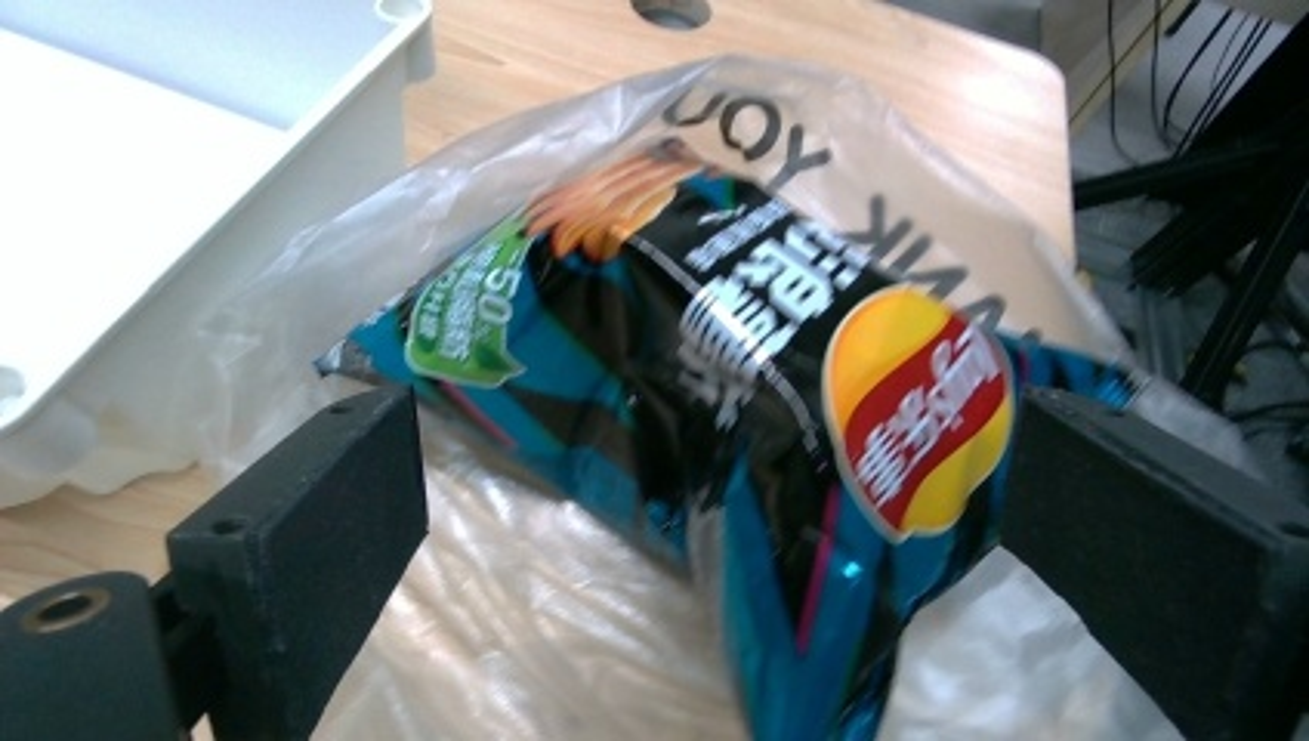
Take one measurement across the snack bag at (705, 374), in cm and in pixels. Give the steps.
Real size ≈ 15.3 cm
Opposite edges: (504, 220), (962, 571)
Apparent size = √((962 - 504)² + (571 - 220)²) = 577 px
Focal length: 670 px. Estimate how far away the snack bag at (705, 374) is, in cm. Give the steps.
Depth = focal length · real size / apparent size = 670 · 15.3 / 577 = 17.8 cm
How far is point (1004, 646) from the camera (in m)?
0.203
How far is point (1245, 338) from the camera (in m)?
0.993
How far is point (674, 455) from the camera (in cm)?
19.1
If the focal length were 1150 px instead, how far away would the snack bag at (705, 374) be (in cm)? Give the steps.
Depth = focal length · real size / apparent size = 1150 · 15.3 / 577 = 30.5 cm
